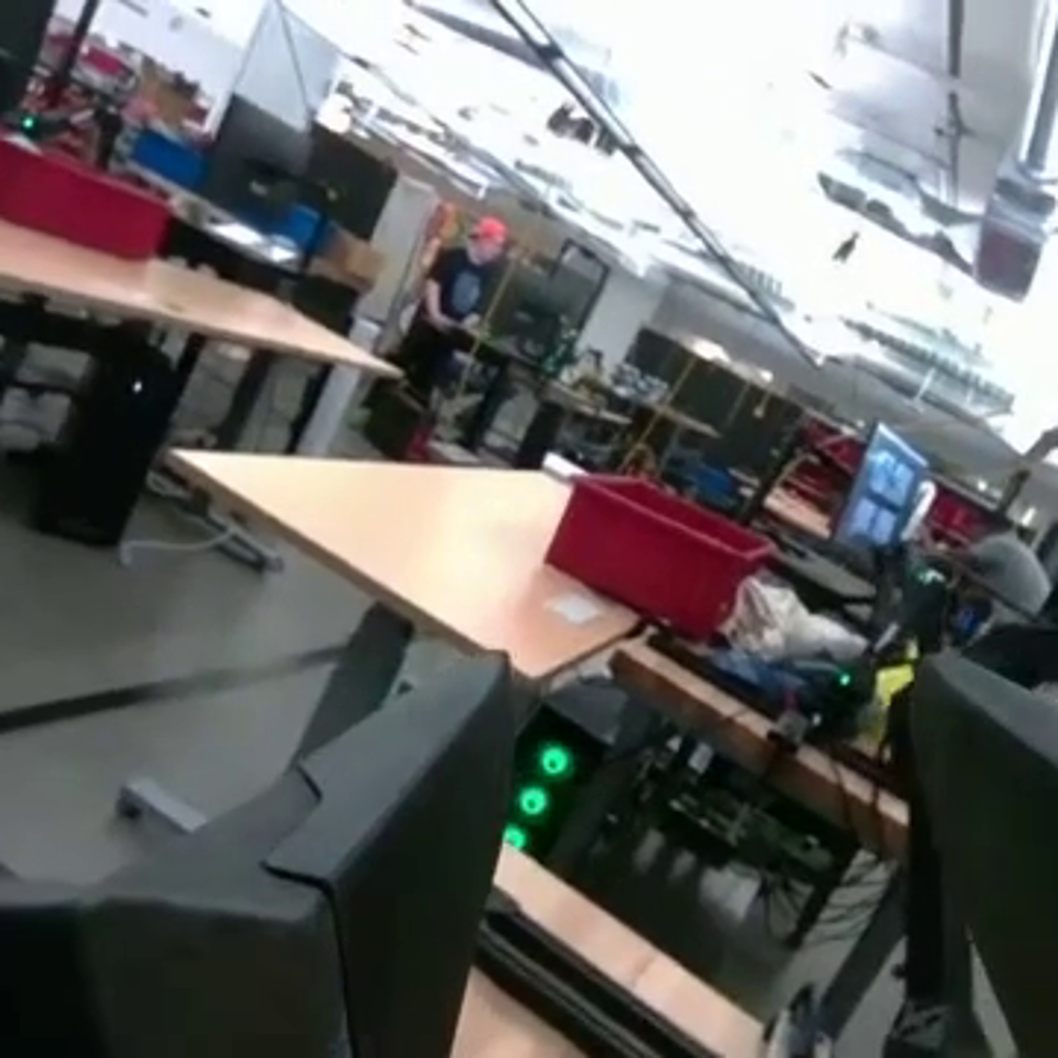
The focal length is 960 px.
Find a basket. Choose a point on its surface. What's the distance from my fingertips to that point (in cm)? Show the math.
Where the fingertips would meet: pixel (726, 703), depth ~ 11.0 cm
Basket: pixel (642, 545), depth ~ 209.6 cm
Ahead = object depth - fingertip depth = 209.6 - 11.0 = 198.6 cm
Right of the fingertips ~ -0.1 cm
Down from the fingertips ~ 0.0 cm
Straight-line distance = sqrt(ahead**2 + right**2 + down**2) = sqrt(198.6**2 + (-0.1)**2 + 0.0**2) = 198.6 cm
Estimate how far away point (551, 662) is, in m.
1.562
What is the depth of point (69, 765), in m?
2.081
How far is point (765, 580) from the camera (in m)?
2.085
